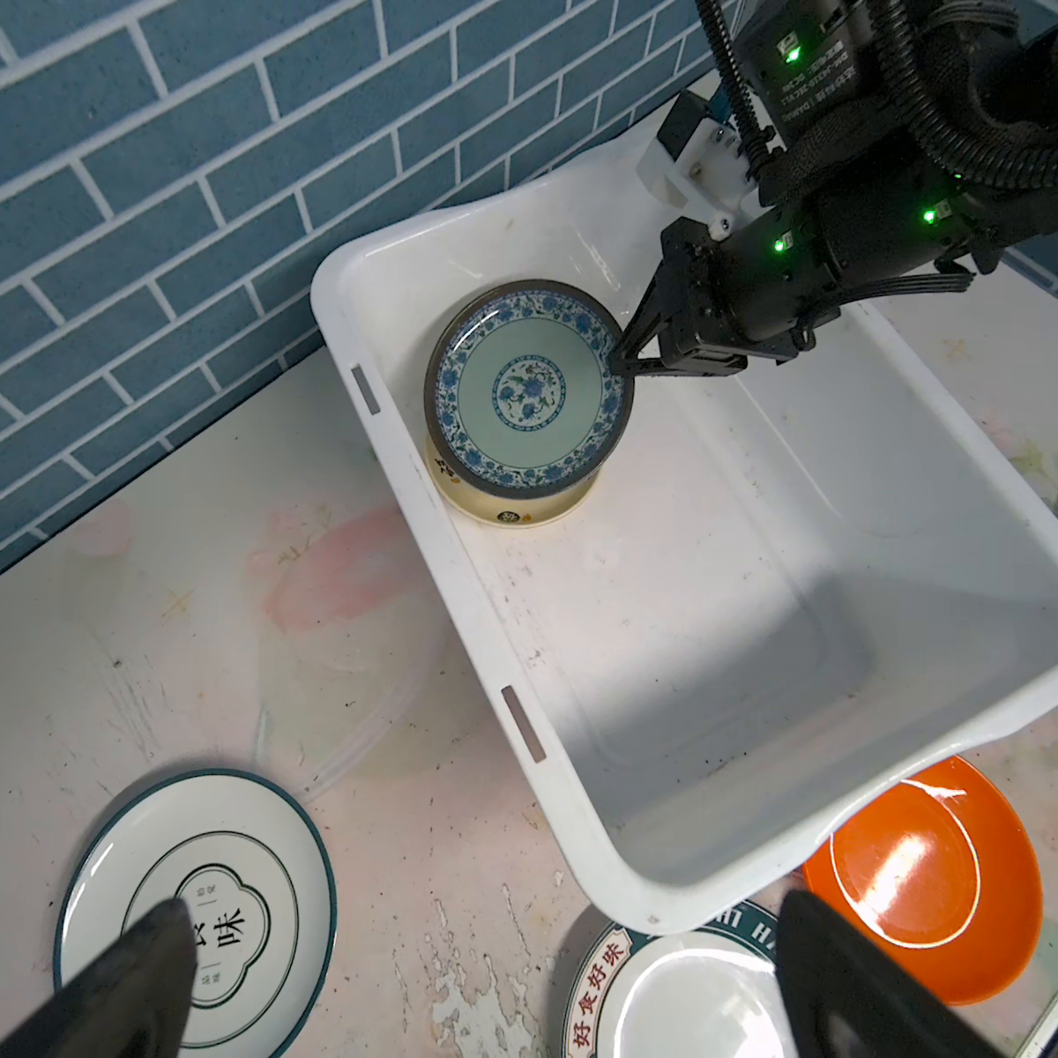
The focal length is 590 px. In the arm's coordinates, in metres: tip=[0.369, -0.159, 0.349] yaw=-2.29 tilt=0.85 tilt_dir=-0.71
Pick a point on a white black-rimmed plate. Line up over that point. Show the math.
White black-rimmed plate: at (213, 839)
Going straight down, the gripper lands at: (480, 860)
Offset right in the picture ~ -0.184 m
Offset up in the picture ~ 0.014 m
Picture right, in the arm's axes = (cos(yaw), sin(yaw)) = (cos(-2.29), sin(-2.29)) = (-0.659, -0.752)
Picture up, in the arm's axes = (-sin(yaw), cos(yaw)) = (0.752, -0.659)
Move = offset right * picture right + offset up * picture up = -0.184 * (-0.659, -0.752) + 0.014 * (0.752, -0.659) = (0.132, 0.129) m
New position = tip + move = (0.369, -0.159) + (0.132, 0.129) = (0.501, -0.030) m
Length of the move = sqrt(0.132**2 + 0.129**2) = 0.185 m
Lined up to begin with (within 0.02 m)? 0.185 >= 0.02, so no
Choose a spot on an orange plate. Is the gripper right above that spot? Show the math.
Orange plate: at (924, 868)
Going straight down, the gripper lands at: (480, 860)
Offset right in the picture ~ 0.300 m
Offset up in the picture ~ -0.007 m
Picture right, in the arm's axes = (cos(yaw), sin(yaw)) = (cos(-2.29), sin(-2.29)) = (-0.659, -0.752)
Picture up, in the arm's axes = (-sin(yaw), cos(yaw)) = (0.752, -0.659)
Move = offset right * picture right + offset up * picture up = 0.300 * (-0.659, -0.752) + (-0.007) * (0.752, -0.659) = (-0.203, -0.221) m
New position = tip + move = (0.369, -0.159) + (-0.203, -0.221) = (0.166, -0.380) m
Length of the move = sqrt((-0.203)**2 + (-0.221)**2) = 0.300 m
Lined up (within 0.02 m)? 0.300 >= 0.02, so no
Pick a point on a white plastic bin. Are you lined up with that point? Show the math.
White plastic bin: at (807, 604)
Going straight down, the gripper lands at: (480, 860)
Offset right in the picture ~ 0.253 m
Offset up in the picture ~ 0.166 m
Picture right, in the arm's axes = (cos(yaw), sin(yaw)) = (cos(-2.29), sin(-2.29)) = (-0.659, -0.752)
Picture up, in the arm's axes = (-sin(yaw), cos(yaw)) = (0.752, -0.659)
Move = offset right * picture right + offset up * picture up = 0.253 * (-0.659, -0.752) + 0.166 * (0.752, -0.659) = (-0.042, -0.300) m
New position = tip + move = (0.369, -0.159) + (-0.042, -0.300) = (0.327, -0.459) m
Length of the move = sqrt((-0.042)**2 + (-0.300)**2) = 0.303 m
Lined up (within 0.02 m)? 0.303 >= 0.02, so no
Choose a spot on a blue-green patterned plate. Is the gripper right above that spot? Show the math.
Blue-green patterned plate: at (525, 394)
Going straight down, the gripper lands at: (480, 860)
Offset right in the picture ~ 0.035 m
Offset up in the picture ~ 0.290 m
Picture right, in the arm's axes = (cos(yaw), sin(yaw)) = (cos(-2.29), sin(-2.29)) = (-0.659, -0.752)
Picture up, in the arm's axes = (-sin(yaw), cos(yaw)) = (0.752, -0.659)
Move = offset right * picture right + offset up * picture up = 0.035 * (-0.659, -0.752) + 0.290 * (0.752, -0.659) = (0.195, -0.217) m
New position = tip + move = (0.369, -0.159) + (0.195, -0.217) = (0.564, -0.376) m
Length of the move = sqrt(0.195**2 + (-0.217)**2) = 0.292 m
Lined up (within 0.02 m)? 0.292 >= 0.02, so no
